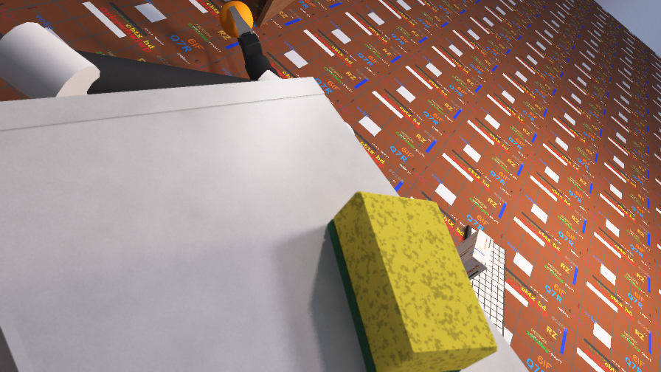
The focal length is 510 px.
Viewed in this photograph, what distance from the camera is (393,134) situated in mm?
1487

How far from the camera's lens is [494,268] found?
1.314 meters

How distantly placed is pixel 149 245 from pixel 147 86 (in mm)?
585

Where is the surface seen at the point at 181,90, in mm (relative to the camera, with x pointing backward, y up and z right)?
(-286, 53, -83)

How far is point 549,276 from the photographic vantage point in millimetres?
1450

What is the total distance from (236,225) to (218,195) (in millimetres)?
18

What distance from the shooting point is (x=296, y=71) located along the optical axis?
56.34 inches

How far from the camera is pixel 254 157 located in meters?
0.283

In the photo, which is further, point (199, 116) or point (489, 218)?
point (489, 218)

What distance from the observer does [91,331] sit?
0.613 feet

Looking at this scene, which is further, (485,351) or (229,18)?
(229,18)

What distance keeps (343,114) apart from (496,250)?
1.816 ft

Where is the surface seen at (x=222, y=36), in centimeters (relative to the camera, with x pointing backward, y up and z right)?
(-135.5, 39.6, -28.6)

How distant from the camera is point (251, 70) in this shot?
109.2cm

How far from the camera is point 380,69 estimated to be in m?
1.683

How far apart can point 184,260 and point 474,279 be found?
1.125 m

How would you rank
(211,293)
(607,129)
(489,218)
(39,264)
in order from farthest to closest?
(607,129) > (489,218) > (211,293) > (39,264)
